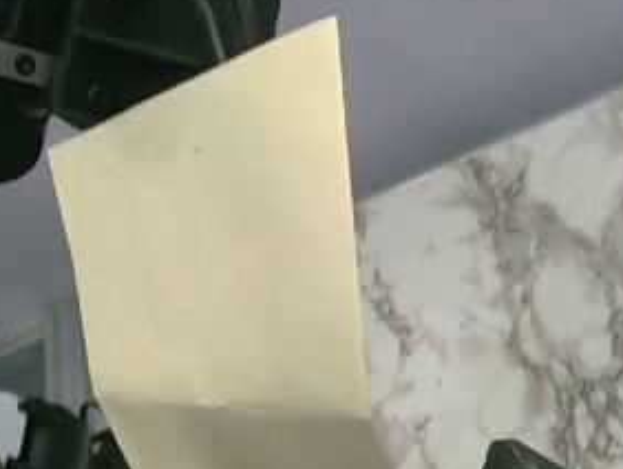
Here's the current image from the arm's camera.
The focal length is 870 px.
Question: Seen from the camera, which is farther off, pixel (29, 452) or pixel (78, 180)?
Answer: pixel (29, 452)

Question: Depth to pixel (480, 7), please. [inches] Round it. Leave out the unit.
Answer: 31

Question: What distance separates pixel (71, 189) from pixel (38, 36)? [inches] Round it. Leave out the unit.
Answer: 2

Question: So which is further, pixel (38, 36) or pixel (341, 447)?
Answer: pixel (38, 36)

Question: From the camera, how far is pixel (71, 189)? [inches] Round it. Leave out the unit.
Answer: 9

